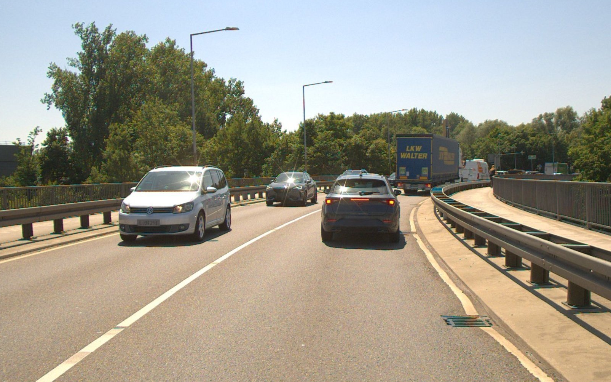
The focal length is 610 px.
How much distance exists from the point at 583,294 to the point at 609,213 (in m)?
6.92

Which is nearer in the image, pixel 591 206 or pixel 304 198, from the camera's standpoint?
pixel 591 206

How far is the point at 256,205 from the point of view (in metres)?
27.9

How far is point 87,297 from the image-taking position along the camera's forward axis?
768 centimetres

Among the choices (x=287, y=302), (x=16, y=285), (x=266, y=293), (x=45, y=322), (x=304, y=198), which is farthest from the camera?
(x=304, y=198)

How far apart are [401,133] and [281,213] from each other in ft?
68.6

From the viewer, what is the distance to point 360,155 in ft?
251

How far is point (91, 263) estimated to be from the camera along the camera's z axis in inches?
409

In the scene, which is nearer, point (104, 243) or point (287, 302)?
point (287, 302)

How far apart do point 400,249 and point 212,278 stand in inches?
181

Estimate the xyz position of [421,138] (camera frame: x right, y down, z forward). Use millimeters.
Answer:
(7917, -3394, 41821)

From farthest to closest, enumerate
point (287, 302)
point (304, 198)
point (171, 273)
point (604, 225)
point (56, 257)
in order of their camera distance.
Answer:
point (304, 198) > point (604, 225) > point (56, 257) > point (171, 273) > point (287, 302)

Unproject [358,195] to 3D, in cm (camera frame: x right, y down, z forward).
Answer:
(109, 10, 1253)

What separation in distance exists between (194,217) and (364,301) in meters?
7.03

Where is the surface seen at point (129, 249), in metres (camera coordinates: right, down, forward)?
(-3.49, 1.10, 12.31)

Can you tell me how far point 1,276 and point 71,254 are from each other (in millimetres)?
2437

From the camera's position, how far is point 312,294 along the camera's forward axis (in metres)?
7.75

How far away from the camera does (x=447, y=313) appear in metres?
6.71

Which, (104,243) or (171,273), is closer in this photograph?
(171,273)

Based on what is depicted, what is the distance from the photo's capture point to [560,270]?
620 cm

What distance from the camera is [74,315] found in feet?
22.0

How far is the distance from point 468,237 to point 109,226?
9.48 meters

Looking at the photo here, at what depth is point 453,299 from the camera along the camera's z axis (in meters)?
7.39
